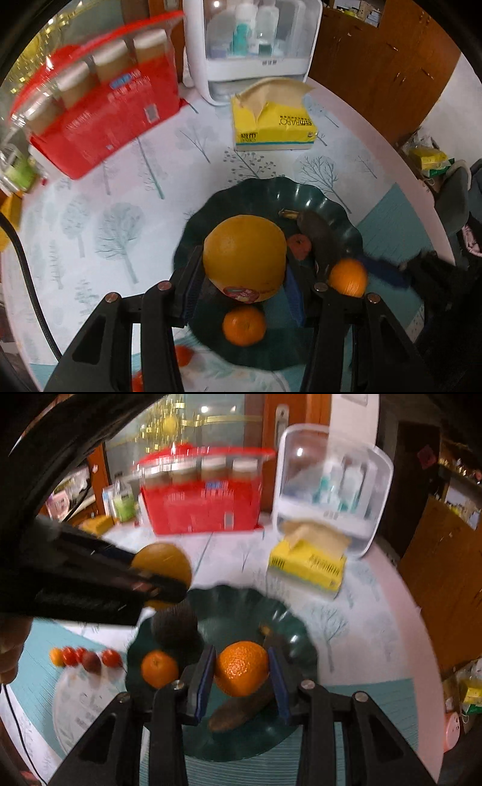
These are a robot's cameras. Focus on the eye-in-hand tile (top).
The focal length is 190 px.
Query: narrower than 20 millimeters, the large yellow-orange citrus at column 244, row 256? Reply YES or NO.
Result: NO.
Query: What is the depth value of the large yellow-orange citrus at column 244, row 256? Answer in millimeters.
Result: It's roughly 83 millimeters from the lens.
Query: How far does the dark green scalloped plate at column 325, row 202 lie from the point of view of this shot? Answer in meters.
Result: About 0.23 meters.
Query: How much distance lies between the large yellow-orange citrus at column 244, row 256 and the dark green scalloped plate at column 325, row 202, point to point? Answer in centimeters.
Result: Around 18 centimeters.
